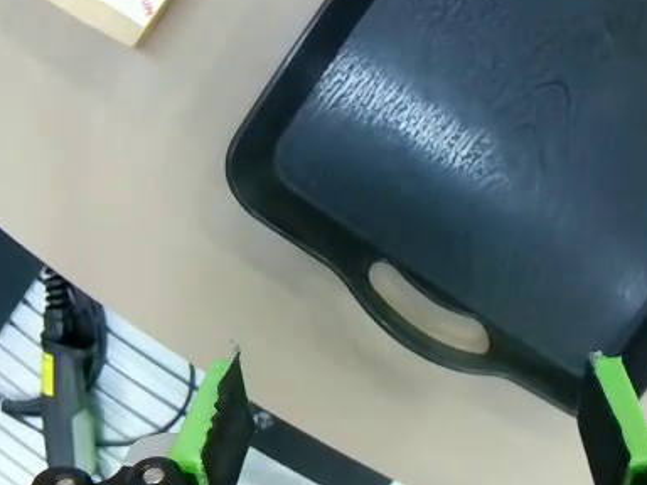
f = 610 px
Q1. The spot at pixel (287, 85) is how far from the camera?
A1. 314 millimetres

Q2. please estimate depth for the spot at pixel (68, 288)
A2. 499 millimetres

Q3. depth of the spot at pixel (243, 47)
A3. 329 millimetres

